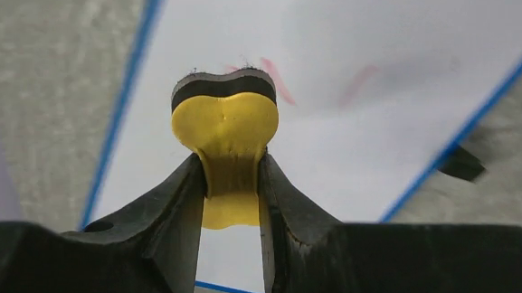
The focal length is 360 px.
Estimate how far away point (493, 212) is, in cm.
25.0
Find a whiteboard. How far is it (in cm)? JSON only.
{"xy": [388, 42], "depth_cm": 20.9}
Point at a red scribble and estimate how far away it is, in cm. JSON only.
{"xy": [358, 80], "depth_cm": 21.8}
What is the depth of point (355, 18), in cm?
20.0
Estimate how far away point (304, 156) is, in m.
0.24
